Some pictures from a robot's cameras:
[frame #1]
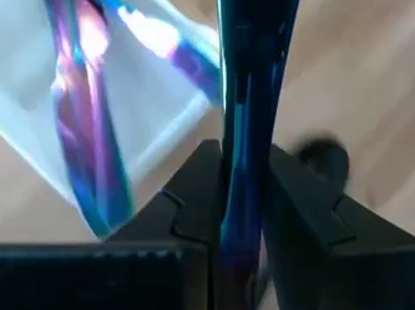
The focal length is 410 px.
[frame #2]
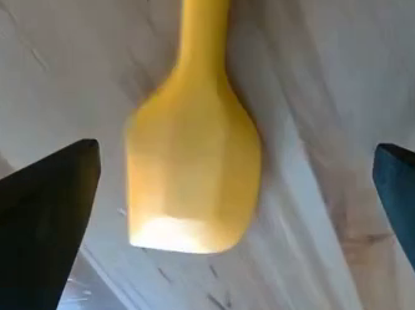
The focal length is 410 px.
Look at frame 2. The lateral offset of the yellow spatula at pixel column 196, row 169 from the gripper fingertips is 1 centimeter left.
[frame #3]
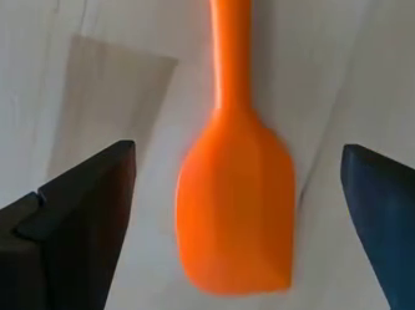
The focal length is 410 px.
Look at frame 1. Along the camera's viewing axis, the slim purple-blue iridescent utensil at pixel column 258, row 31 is 7 centimeters out.
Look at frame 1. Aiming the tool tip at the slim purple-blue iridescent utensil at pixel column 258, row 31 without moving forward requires 0 centimeters right and 4 centimeters up.
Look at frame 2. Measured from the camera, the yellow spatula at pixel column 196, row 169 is 11 centimeters away.
